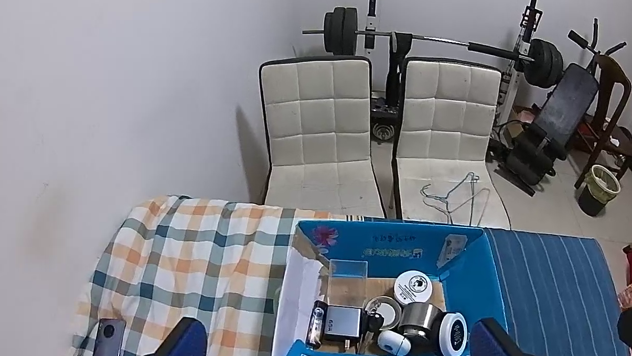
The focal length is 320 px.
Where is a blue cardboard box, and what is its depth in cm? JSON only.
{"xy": [470, 257], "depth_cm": 52.8}
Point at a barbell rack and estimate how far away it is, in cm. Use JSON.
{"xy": [417, 37], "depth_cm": 163.4}
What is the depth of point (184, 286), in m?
0.566
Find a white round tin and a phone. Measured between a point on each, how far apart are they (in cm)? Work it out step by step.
White round tin: pixel (413, 285), depth ≈ 53.2 cm
Phone: pixel (106, 351), depth ≈ 46.8 cm
Difference across the image ≈ 59.5 cm
Depth difference = 53.2 - 46.8 = 6.4 cm
Total distance = √(difference across the image² + depth difference²) = √(59.5² + 6.4²) = 59.8 cm
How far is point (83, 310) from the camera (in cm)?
47.2
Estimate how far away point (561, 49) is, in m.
1.705
